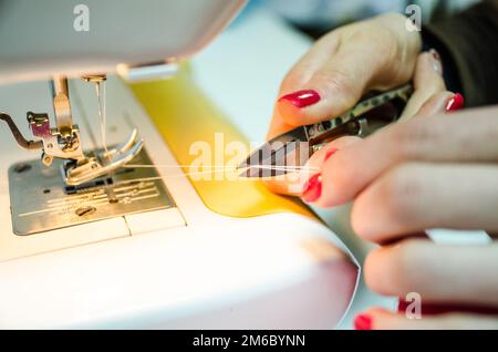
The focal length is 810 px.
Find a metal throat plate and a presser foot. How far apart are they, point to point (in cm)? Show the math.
Metal throat plate: at (84, 199), depth: about 34.4 cm
Presser foot: at (102, 162), depth: about 36.2 cm
Gap across the image: about 1.7 cm
Depth gap = 36.2 - 34.4 = 1.8 cm
Distance = sqrt(gap across the image^2 + depth gap^2) = sqrt(1.7^2 + 1.8^2) = 2.5 cm
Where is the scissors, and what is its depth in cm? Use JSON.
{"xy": [324, 133], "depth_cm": 37.0}
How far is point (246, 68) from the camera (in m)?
0.464
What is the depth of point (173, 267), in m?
0.309
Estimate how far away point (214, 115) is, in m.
0.410
